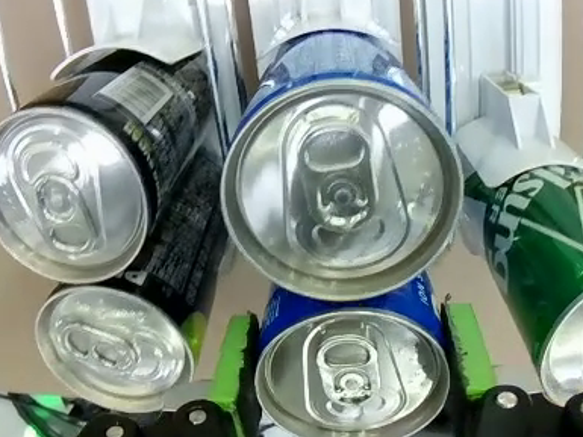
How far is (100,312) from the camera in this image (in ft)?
0.508

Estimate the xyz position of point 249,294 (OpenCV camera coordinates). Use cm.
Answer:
(-2.4, 4.2, 30.1)

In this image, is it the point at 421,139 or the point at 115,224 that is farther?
the point at 115,224

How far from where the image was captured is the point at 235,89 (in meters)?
0.240

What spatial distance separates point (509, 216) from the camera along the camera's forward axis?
0.173 meters

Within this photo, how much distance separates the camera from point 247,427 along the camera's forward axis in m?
0.119

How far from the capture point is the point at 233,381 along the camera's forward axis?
120 millimetres

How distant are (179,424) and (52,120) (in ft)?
0.267

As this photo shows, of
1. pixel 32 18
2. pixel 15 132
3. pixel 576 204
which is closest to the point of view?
pixel 15 132

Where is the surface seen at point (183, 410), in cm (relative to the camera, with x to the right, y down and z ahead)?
(-2.2, 4.0, 10.8)

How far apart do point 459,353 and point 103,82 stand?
0.120 metres

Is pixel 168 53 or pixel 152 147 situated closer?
pixel 152 147

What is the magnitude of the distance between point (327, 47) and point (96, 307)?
100 mm

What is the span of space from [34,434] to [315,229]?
57.9 cm

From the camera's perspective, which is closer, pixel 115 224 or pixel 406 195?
pixel 406 195

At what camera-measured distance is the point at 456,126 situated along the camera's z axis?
24.1 centimetres

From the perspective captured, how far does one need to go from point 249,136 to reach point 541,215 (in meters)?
0.102

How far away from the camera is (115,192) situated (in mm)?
136

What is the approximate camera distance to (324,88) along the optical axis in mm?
107

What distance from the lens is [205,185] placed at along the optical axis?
0.690ft

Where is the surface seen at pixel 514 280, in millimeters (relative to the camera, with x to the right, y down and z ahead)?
(69, 20, 161)

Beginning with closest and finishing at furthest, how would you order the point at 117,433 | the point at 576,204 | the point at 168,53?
the point at 117,433 → the point at 576,204 → the point at 168,53

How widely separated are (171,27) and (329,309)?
15.8 centimetres
